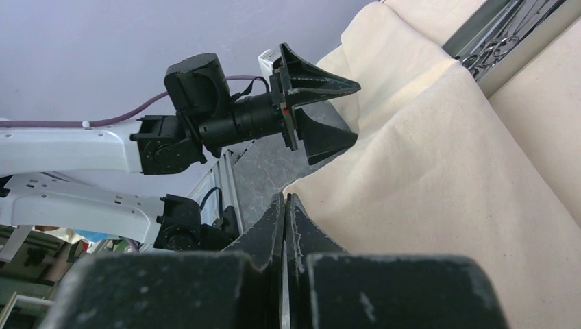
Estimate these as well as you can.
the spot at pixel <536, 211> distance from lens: 9.0 inches
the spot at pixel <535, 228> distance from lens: 8.9 inches
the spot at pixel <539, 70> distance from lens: 11.8 inches
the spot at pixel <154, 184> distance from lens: 31.3 inches
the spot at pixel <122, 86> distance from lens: 25.2 inches
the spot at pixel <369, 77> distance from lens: 19.0 inches
